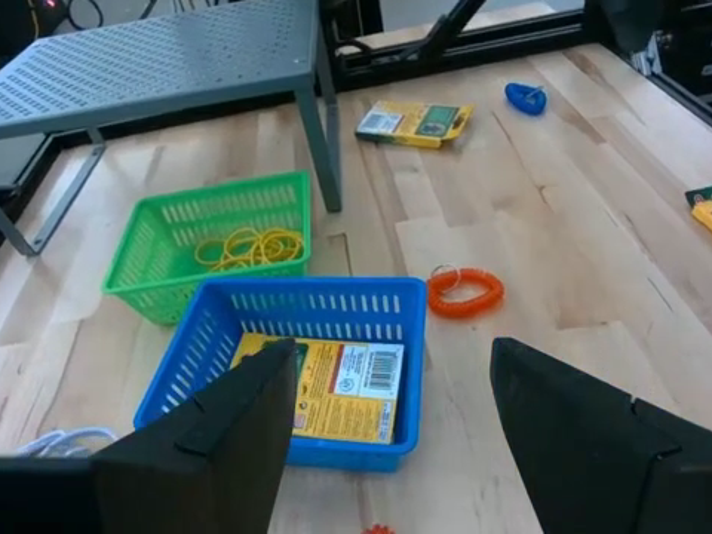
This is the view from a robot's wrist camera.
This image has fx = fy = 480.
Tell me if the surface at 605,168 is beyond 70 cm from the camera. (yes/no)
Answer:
No
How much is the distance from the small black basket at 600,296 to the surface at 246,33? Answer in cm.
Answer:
Small black basket not visible
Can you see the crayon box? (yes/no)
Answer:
Yes
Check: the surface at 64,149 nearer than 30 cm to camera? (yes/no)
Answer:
No
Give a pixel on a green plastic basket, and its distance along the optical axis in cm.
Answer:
215,242, 43.1 cm
